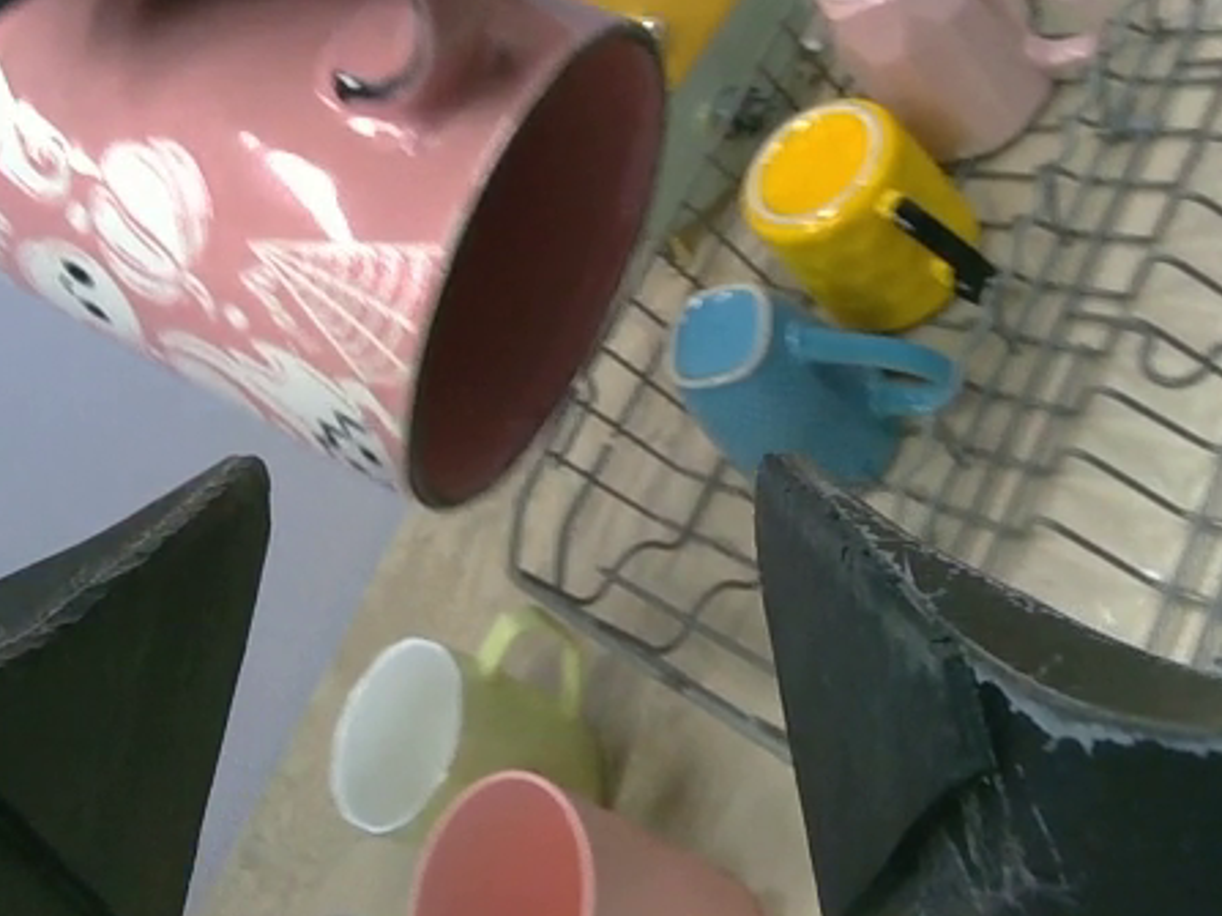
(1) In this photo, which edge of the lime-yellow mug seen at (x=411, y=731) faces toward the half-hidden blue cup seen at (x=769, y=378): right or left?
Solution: right
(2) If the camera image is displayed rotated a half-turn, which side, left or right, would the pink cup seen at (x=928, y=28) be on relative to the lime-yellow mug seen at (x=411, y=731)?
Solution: left
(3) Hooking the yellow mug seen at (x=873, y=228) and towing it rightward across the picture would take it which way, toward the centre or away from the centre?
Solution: away from the centre
